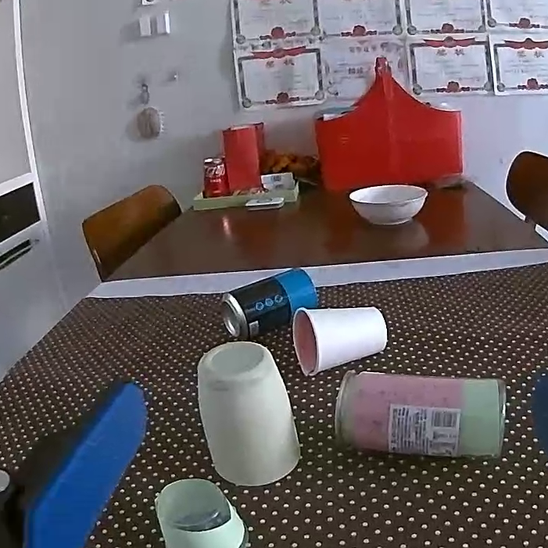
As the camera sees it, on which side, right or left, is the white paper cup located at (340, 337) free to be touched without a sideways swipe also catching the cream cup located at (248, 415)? Right.
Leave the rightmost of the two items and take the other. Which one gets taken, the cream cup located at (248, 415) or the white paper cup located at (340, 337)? The cream cup.
